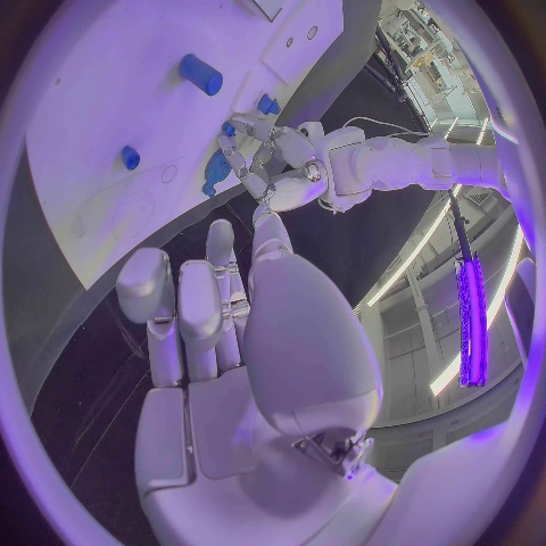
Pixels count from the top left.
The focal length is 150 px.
(1) Which of the two, the surface at [230, 118] or the surface at [352, 263], is further from the camera?
1: the surface at [230, 118]
2: the surface at [352, 263]
Solution: 2
(2) Depth estimate for the surface at [291, 123], please.
1: 36.2 centimetres
2: 19.5 centimetres
3: 67.2 centimetres
Solution: 1
(3) the camera and the surface at [350, 275] less than 200 centimetres apart?
1: Yes
2: No
Solution: 1
(4) Give the depth of the surface at [162, 230] relative to the camera.
1: 42.9 centimetres
2: 12.3 centimetres
3: 80.2 centimetres
4: 23.0 centimetres
Solution: 4
(5) What's the depth to the surface at [218, 155]?
1: 21.5 centimetres
2: 30.6 centimetres
Solution: 1
(6) How far is the surface at [139, 354] from where the picture was taken?
1: 55.3 centimetres
2: 34.5 centimetres
Solution: 1
(7) I need the actual distance from the surface at [291, 123] to the surface at [162, 230], not the on-screen one.
1: 71.0 centimetres
2: 40.7 centimetres
Solution: 2
